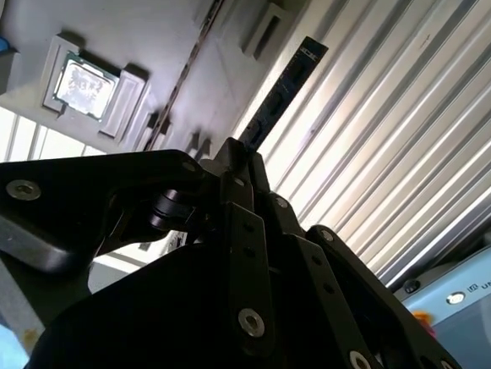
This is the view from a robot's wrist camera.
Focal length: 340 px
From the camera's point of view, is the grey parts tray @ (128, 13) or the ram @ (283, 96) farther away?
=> the grey parts tray
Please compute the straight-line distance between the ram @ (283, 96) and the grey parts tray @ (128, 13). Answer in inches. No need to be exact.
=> around 6 inches
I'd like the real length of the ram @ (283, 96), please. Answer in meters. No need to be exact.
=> around 0.05 meters
